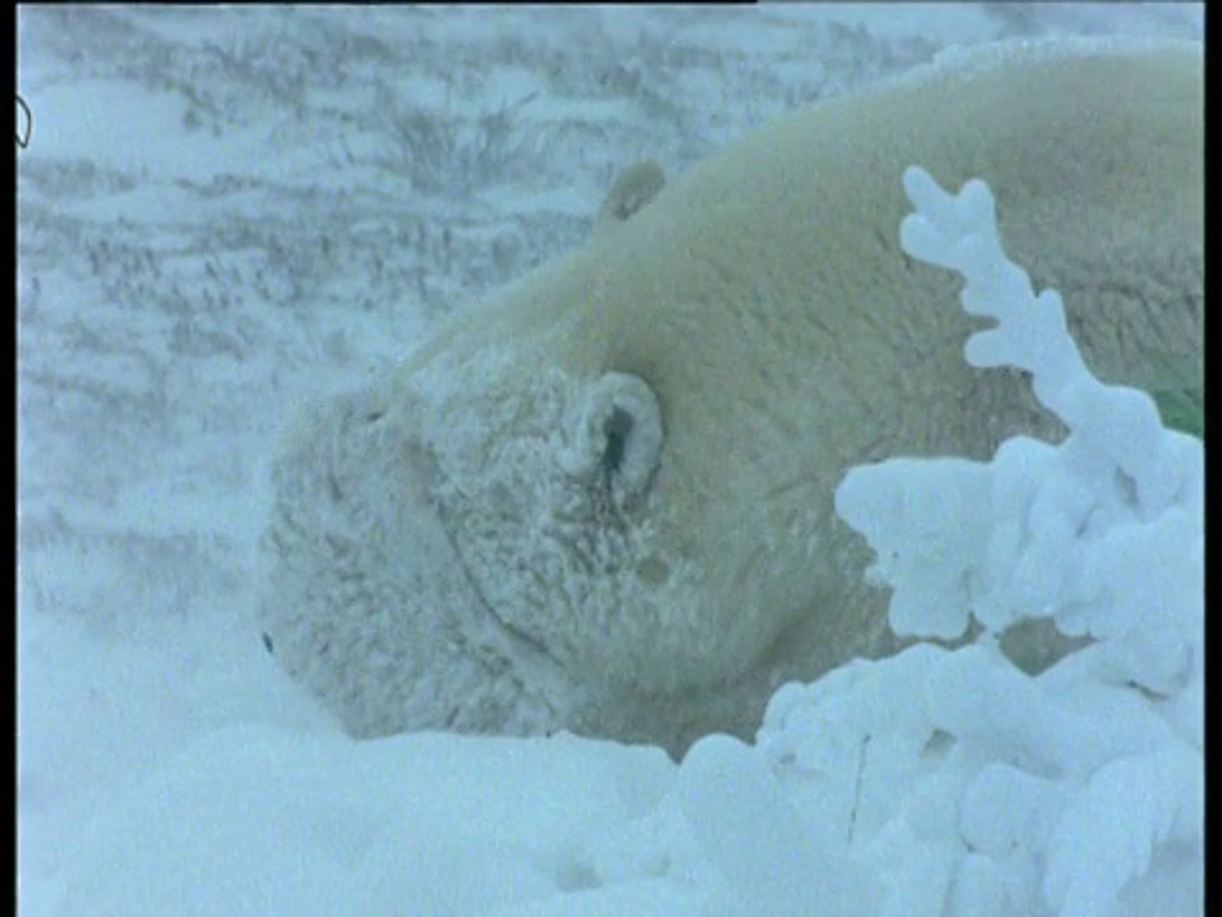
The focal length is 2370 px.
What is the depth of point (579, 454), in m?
1.95
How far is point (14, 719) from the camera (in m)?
2.01
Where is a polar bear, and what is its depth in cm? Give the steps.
Position in the image: (721, 408)
Endpoints: (301, 676), (1202, 103)
Apparent span = √((1202 - 301)² + (676 - 103)²) = 1068 px
Actual span ≈ 88.0 cm
Distance = focal length · actual span / apparent span = 2370 · 88.0 / 1068 = 195.3 cm
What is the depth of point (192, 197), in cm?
205.7
